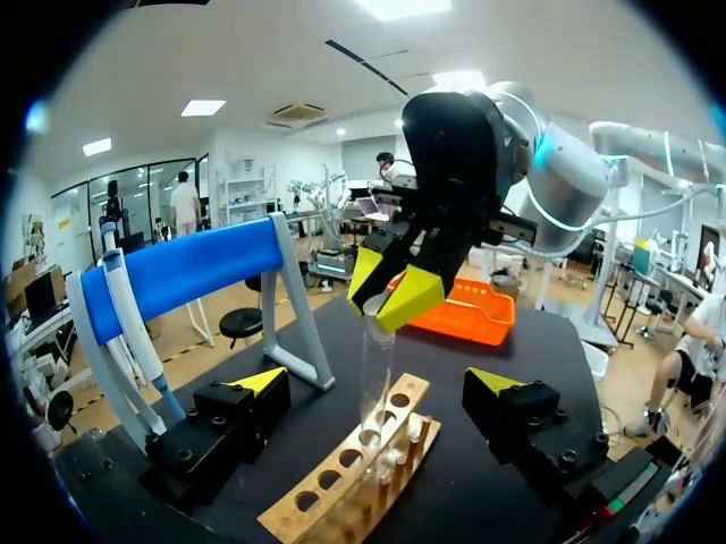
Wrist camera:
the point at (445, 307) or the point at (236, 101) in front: the point at (445, 307)
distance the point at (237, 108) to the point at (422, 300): 4153 millimeters
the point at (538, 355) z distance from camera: 417 millimeters
